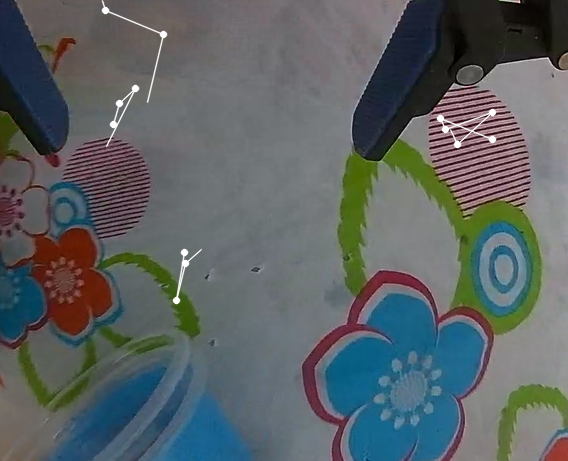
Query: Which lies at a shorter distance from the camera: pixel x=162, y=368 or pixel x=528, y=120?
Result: Pixel x=162, y=368.
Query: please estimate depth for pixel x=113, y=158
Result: 13.7 centimeters.
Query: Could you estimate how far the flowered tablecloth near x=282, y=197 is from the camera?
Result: 14.6 centimeters.
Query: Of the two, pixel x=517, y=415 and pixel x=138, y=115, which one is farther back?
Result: Pixel x=517, y=415.
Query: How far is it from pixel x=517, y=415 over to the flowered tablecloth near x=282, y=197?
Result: 16.3 centimeters.
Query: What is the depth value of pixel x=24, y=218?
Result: 13.0 centimeters.
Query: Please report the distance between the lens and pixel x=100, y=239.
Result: 13.4 centimeters.
